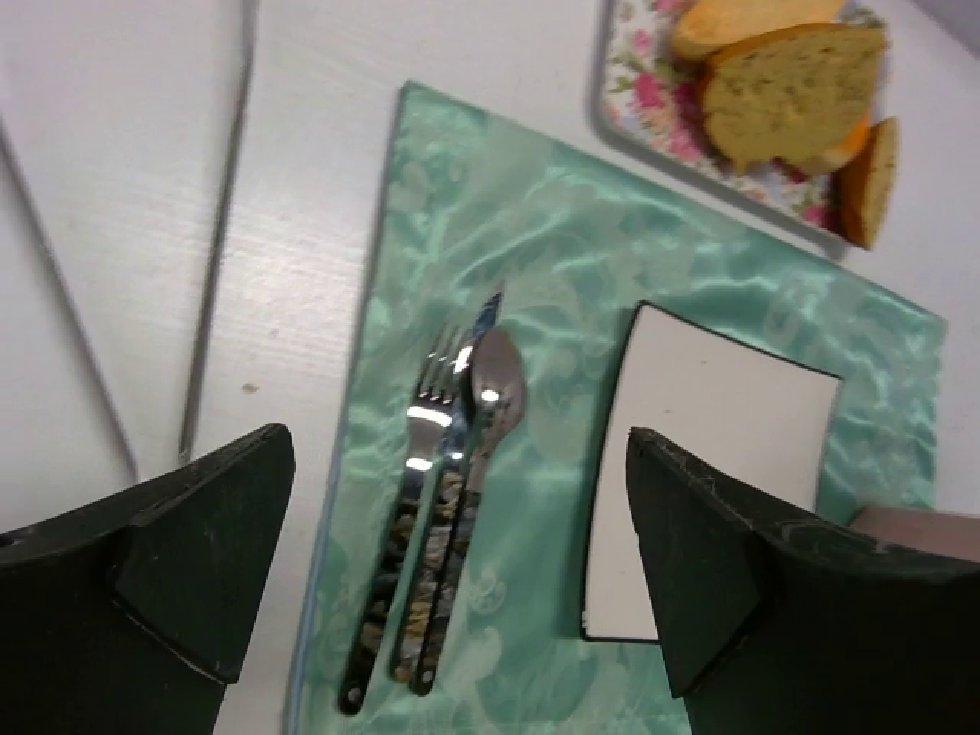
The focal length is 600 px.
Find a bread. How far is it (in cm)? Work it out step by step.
Pixel: (787, 92)
Edge pixels: (702, 107), (874, 87)
Apparent size = sqrt((874 - 702)^2 + (107 - 87)^2) = 173 px
Actual size ≈ 11.5 cm
Distance = focal length * actual size / apparent size = 600 * 11.5 / 173 = 39.9 cm
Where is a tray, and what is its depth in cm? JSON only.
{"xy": [648, 103], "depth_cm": 42.0}
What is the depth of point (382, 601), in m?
0.318
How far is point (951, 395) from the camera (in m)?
0.586
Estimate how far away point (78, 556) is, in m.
0.071
